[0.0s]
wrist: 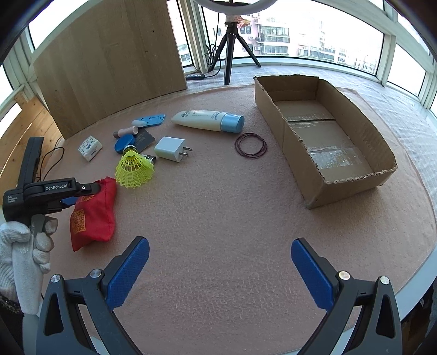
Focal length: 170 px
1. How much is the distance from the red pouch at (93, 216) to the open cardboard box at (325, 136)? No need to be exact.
about 41 cm
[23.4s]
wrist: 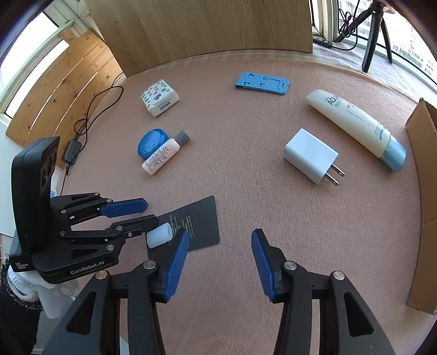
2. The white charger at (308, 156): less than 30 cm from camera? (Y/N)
Y
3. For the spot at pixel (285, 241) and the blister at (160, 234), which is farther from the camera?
the blister at (160, 234)
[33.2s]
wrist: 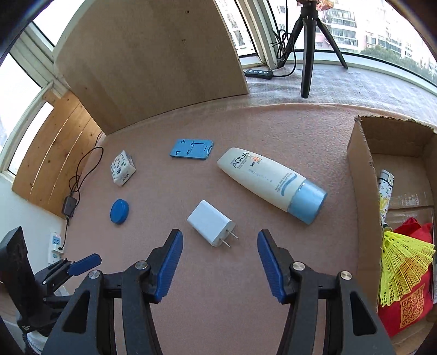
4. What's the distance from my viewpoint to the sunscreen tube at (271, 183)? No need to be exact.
about 17 cm
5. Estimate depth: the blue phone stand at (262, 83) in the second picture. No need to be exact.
about 21 cm
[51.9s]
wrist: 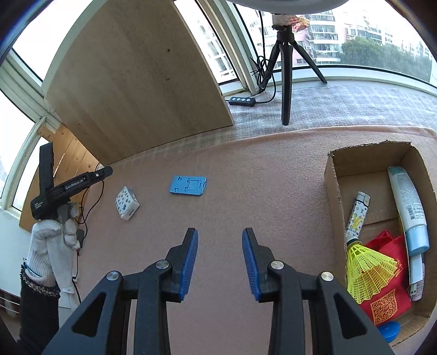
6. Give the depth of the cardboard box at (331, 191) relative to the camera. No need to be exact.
about 18 cm
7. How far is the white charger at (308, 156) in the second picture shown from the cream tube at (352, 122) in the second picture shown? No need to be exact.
about 8 cm
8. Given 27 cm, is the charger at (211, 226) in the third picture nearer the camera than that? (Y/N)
Y
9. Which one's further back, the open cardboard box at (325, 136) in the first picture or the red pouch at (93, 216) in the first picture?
the open cardboard box
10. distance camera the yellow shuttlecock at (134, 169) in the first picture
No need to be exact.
about 24 cm
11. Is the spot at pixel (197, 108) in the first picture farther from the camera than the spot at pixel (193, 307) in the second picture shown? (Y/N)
Y
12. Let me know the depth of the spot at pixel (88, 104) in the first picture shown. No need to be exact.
about 38 cm
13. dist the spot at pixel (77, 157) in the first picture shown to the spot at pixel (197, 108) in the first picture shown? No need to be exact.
about 37 cm
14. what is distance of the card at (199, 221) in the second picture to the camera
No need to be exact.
about 17 cm
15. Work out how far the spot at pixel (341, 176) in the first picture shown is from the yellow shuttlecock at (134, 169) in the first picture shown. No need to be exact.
about 32 cm
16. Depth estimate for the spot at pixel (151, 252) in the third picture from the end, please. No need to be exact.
about 18 cm
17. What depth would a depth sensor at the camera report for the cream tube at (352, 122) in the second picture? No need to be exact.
about 13 cm
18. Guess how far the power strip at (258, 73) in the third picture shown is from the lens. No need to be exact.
about 30 cm
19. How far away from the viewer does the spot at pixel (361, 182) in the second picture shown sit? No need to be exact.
about 13 cm
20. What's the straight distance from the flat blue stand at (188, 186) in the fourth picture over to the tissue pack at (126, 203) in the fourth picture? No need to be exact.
about 16 cm
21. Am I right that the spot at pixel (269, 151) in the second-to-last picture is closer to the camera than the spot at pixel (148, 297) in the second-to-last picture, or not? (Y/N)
N
